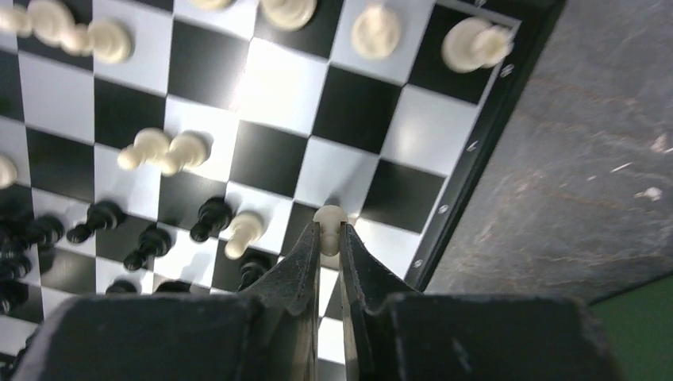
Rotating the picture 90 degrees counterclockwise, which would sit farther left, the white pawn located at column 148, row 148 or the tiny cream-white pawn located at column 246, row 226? the white pawn
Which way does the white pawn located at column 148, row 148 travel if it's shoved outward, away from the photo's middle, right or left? left
